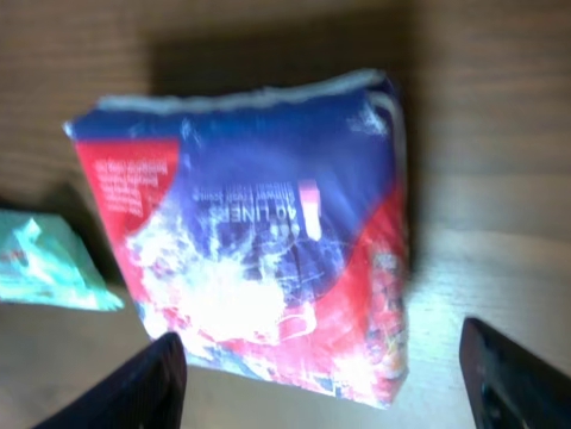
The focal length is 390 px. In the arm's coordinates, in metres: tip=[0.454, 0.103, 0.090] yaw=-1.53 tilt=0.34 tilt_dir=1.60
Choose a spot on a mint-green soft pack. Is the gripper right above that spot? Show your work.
Mint-green soft pack: at (12, 256)
Going straight down, the gripper lands at: (353, 267)
Offset right in the picture ≈ -0.222 m
Offset up in the picture ≈ -0.055 m (measured in the arm's xy plane; from this camera angle, the point appears above the landing spot)
Picture right, in the arm's axes = (cos(yaw), sin(yaw)) = (cos(-1.53), sin(-1.53)) = (0.041, -0.999)
Picture up, in the arm's axes = (-sin(yaw), cos(yaw)) = (0.999, 0.041)
Move = offset right × picture right + offset up × picture up = -0.222 × (0.041, -0.999) + (-0.055) × (0.999, 0.041) = (-0.064, 0.220) m
New position = tip + move = (0.454, 0.103) + (-0.064, 0.220) = (0.390, 0.323) m
Distance to move = √((-0.064)² + 0.220²) = 0.229 m
Lined up (within 0.02 m)? 0.229 ≥ 0.02, so no
